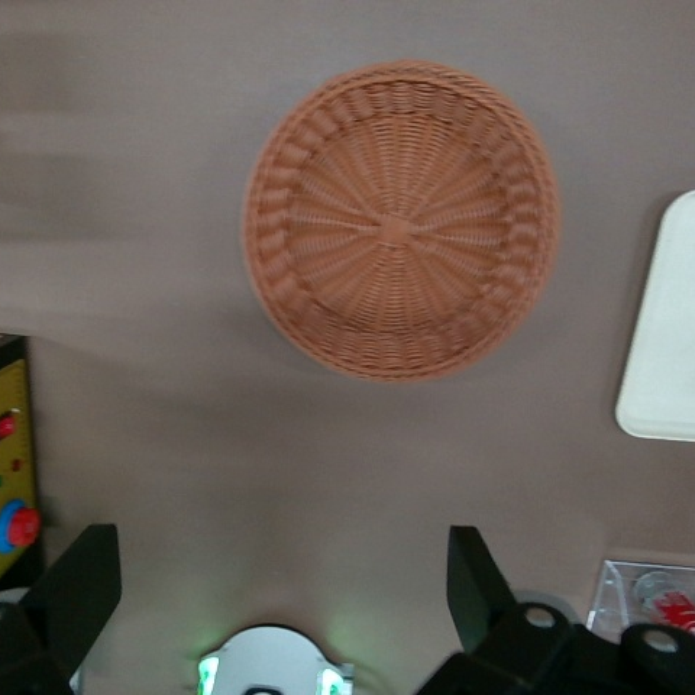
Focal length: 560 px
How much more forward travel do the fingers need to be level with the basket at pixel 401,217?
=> 422 millimeters
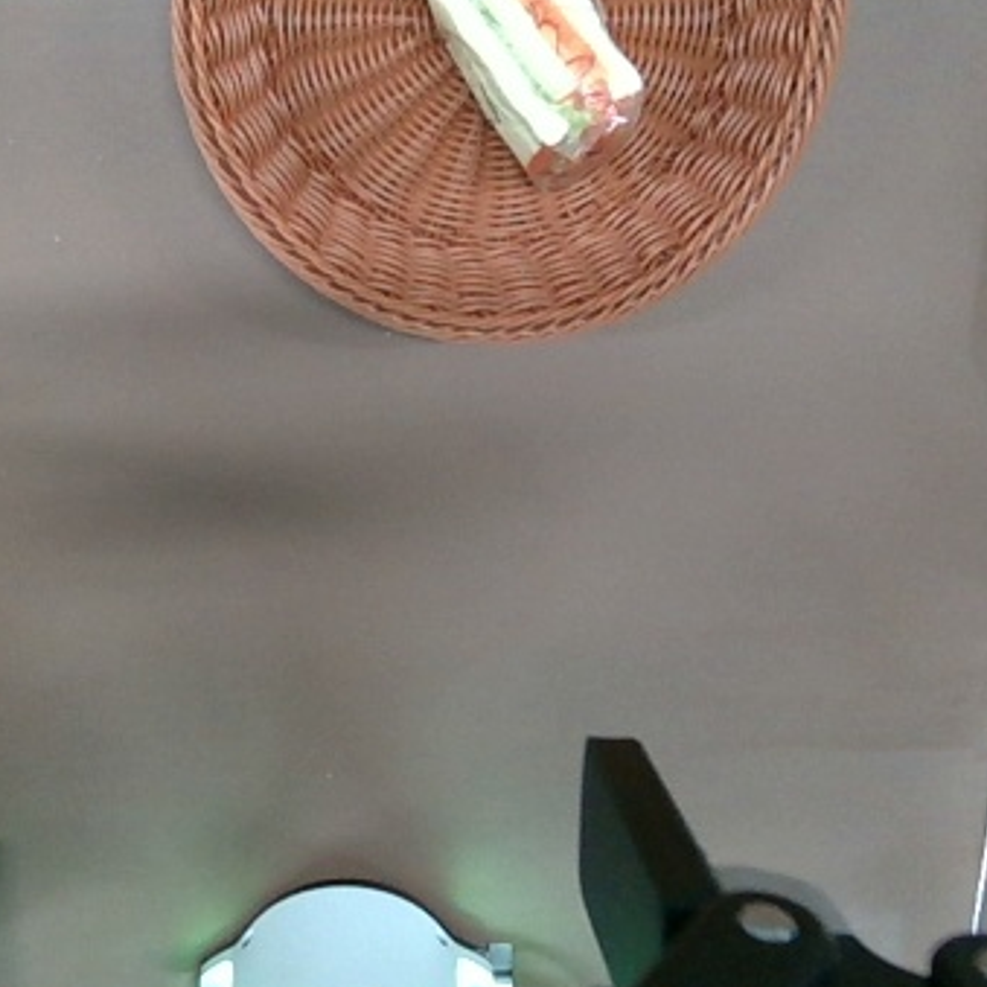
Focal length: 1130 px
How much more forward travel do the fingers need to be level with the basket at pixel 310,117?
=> 411 millimeters
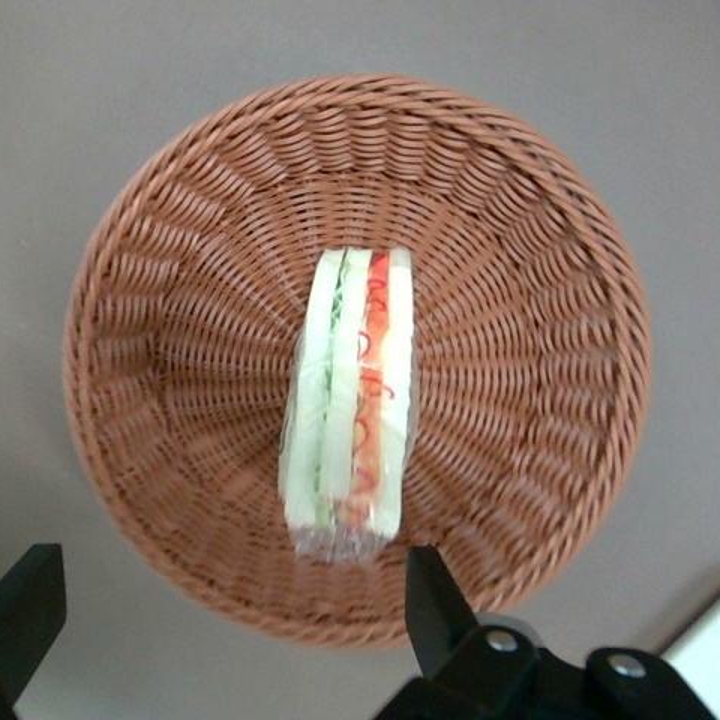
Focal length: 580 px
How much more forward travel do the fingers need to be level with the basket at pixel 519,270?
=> 167 millimeters
